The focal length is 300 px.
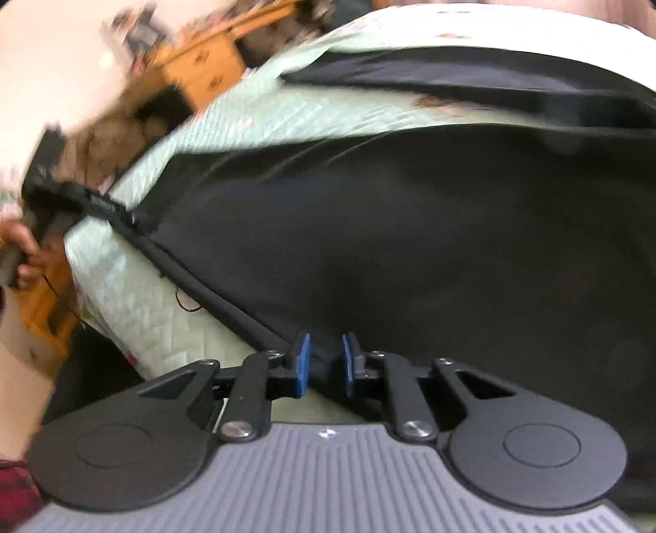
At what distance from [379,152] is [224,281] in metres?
0.181

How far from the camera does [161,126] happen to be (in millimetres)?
1138

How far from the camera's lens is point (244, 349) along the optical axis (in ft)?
0.603

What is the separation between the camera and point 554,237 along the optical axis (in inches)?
6.41

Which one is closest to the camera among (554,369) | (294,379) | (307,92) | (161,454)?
(161,454)

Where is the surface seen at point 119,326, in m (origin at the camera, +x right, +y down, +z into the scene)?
(-0.219, 0.062, 0.261)

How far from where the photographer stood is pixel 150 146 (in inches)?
44.86

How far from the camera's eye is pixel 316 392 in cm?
15.1

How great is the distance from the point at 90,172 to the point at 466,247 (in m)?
1.435

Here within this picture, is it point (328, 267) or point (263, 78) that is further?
point (263, 78)

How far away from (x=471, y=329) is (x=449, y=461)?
12.0cm

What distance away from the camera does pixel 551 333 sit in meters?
0.131

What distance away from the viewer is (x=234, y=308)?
0.698 ft

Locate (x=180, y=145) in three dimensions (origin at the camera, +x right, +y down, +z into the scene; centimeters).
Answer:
(-32.3, -26.9, 56.9)

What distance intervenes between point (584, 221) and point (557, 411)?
6.86 inches

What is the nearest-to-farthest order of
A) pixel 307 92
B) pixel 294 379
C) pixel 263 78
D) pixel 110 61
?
pixel 294 379, pixel 307 92, pixel 263 78, pixel 110 61

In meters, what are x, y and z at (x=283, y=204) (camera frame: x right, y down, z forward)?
(-0.042, -0.060, 0.279)

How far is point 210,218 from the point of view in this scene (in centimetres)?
31.3

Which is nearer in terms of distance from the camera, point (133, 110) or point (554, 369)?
point (554, 369)

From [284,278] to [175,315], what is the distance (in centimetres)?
10.7

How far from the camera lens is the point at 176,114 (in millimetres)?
1069

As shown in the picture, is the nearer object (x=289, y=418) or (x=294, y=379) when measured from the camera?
(x=294, y=379)
